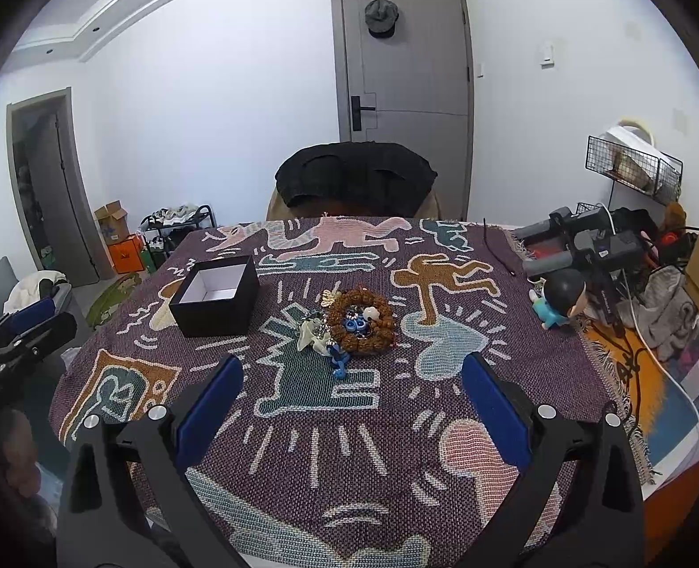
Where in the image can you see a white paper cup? I can't answer that: there isn't a white paper cup in the photo.
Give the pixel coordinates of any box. (217, 301)
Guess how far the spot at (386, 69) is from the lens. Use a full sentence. The distance from the camera to the spot at (386, 69) comes out to 51.3 in.
